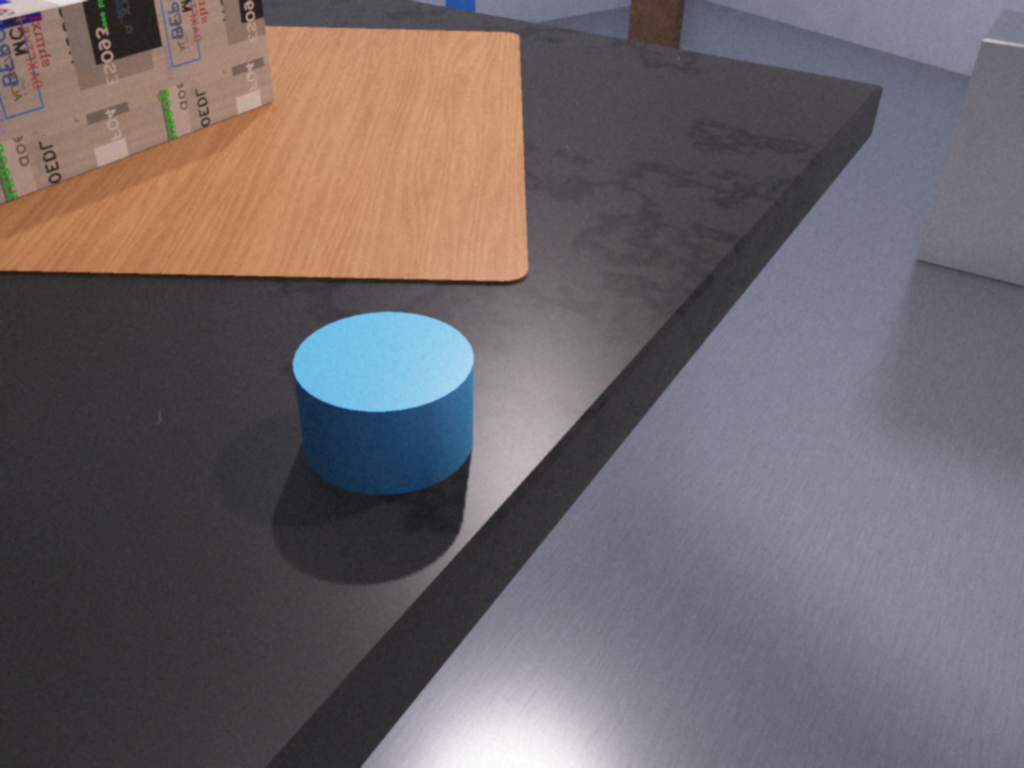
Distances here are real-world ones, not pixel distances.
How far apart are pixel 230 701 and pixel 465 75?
0.377 m

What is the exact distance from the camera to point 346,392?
0.216 meters

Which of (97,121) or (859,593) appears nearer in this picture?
(97,121)

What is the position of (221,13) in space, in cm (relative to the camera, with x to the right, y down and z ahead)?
(-12.3, -15.6, 40.0)

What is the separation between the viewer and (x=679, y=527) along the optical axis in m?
1.272

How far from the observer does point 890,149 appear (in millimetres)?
2436

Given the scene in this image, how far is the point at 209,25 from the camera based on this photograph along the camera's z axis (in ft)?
1.303

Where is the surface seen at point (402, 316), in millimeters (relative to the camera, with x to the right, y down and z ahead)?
(-28, -17, 244)

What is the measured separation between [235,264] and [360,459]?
4.87 inches

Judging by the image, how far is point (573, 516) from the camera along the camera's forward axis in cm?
128.5

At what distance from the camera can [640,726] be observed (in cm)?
101.9

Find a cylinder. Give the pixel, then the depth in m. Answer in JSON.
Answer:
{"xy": [385, 402], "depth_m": 0.213}

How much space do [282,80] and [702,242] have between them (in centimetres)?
24.5

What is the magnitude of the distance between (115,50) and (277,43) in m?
0.170

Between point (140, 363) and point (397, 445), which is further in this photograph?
point (140, 363)

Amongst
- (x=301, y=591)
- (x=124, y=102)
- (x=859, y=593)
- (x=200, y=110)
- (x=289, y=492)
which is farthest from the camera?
(x=859, y=593)

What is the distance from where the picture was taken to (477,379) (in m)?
0.265

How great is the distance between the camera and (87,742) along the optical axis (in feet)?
0.554
